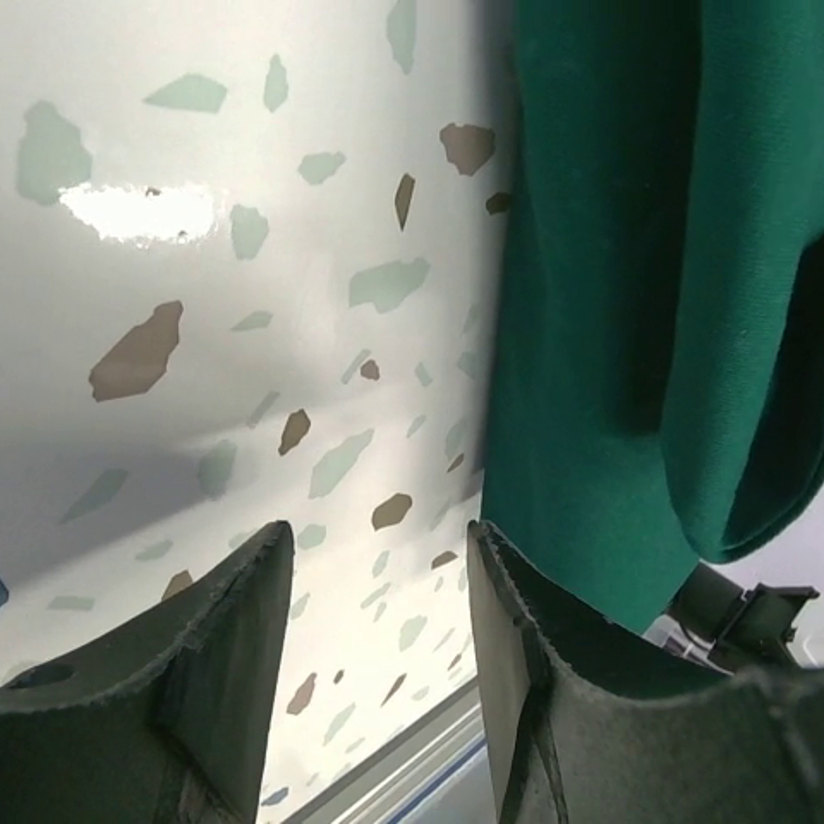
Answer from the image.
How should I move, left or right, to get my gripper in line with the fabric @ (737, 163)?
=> right
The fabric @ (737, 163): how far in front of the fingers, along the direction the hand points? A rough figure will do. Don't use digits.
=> two centimetres
